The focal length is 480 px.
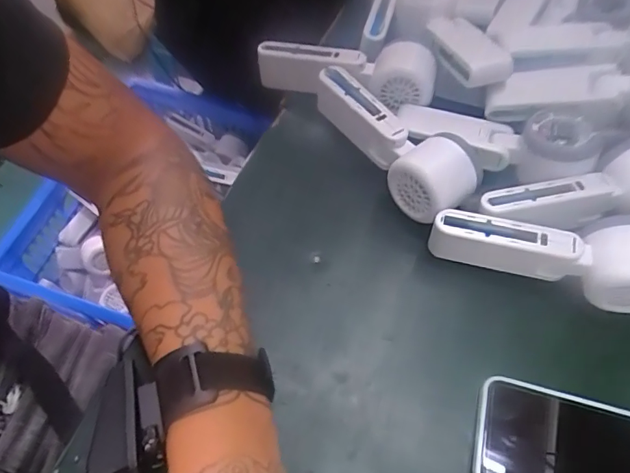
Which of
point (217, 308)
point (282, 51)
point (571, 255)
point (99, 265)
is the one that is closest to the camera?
point (217, 308)

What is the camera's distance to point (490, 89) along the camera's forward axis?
409 mm

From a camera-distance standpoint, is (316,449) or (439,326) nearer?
(316,449)

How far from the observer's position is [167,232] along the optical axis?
30.2 centimetres

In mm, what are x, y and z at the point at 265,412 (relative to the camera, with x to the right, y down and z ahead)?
(-27, 96, 261)

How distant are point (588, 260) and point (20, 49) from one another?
38.1 centimetres

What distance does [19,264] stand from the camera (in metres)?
0.749

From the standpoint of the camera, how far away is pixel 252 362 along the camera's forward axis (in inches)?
10.64

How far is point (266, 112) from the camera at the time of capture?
2.614ft

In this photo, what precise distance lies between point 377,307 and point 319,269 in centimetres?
5.4

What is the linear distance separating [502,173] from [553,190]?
0.049m

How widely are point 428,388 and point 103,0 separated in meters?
1.516

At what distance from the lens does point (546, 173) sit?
370 millimetres

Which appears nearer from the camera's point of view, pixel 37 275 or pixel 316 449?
pixel 316 449

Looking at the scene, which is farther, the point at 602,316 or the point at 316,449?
the point at 602,316

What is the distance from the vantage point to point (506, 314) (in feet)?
1.179

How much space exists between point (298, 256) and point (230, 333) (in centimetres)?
12.2

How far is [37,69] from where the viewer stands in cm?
26.8

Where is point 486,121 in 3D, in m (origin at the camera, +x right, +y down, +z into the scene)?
(0.146, -0.099, 0.410)

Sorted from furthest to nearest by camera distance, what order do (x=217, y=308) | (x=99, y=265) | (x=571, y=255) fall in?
(x=99, y=265), (x=571, y=255), (x=217, y=308)

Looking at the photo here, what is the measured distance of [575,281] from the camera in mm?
352

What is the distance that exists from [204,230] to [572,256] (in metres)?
0.254

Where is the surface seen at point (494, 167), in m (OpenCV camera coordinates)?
(0.151, -0.058, 0.403)
